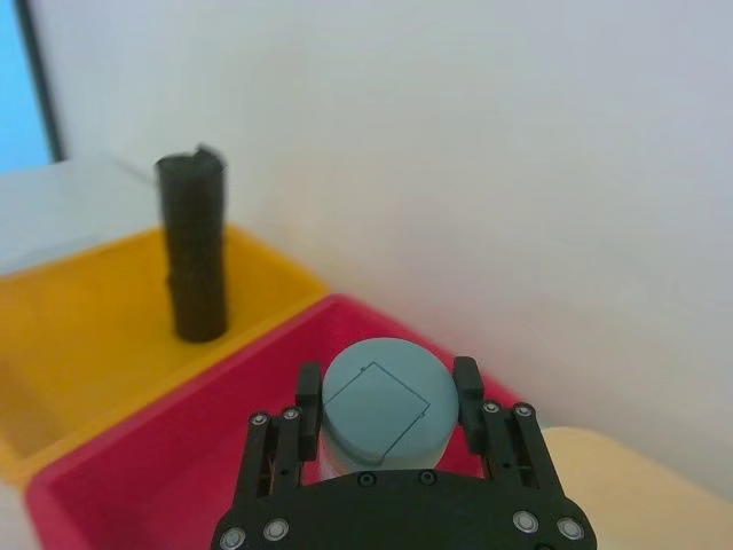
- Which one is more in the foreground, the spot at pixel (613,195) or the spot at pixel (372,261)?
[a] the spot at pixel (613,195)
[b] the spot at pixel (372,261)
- a
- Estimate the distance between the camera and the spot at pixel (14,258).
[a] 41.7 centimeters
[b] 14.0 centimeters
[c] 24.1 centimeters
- a
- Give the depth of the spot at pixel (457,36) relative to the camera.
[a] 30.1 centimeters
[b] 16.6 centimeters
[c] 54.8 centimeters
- a
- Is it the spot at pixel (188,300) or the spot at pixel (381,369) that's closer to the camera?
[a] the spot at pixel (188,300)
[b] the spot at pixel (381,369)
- b
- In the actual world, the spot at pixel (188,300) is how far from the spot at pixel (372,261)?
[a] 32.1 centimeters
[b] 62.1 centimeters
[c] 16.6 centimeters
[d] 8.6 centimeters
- c
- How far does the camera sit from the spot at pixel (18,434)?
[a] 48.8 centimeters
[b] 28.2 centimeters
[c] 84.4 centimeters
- b
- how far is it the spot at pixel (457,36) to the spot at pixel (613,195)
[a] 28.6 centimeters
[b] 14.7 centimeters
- b
